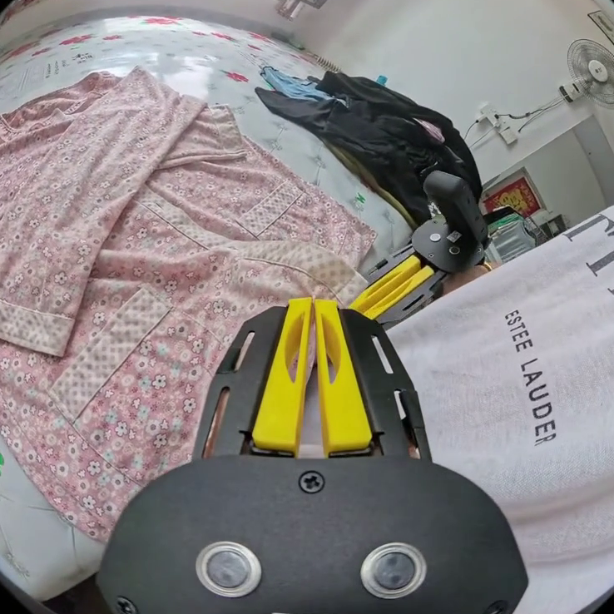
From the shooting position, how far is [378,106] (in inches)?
23.34

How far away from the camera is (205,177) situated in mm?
280

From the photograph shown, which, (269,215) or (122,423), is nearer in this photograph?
(122,423)

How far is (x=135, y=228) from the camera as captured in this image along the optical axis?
0.676 ft

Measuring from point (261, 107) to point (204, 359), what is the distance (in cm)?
57.8

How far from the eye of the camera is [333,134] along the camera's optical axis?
49.3 cm

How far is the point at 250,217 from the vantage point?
11.57 inches

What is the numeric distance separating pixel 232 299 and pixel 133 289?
100mm

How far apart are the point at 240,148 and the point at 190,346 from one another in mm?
316

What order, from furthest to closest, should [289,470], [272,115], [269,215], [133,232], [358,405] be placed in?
[272,115] → [269,215] → [133,232] → [358,405] → [289,470]

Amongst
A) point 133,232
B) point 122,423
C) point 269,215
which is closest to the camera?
point 122,423

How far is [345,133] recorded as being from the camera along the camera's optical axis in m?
0.520

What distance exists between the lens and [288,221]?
32.9cm

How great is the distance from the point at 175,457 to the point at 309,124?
2.253ft

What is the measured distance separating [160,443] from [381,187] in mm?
665

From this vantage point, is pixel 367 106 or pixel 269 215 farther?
pixel 367 106

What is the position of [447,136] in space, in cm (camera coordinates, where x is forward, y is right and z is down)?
(61.0, 49.7, -61.0)

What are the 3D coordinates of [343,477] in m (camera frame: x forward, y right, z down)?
(0.047, 0.008, 0.041)

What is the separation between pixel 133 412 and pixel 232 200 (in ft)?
0.891

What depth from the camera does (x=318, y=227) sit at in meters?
0.356

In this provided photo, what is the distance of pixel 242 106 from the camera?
0.403 metres

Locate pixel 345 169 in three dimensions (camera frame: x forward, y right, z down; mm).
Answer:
(510, 92, -335)

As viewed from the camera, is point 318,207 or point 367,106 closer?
point 318,207
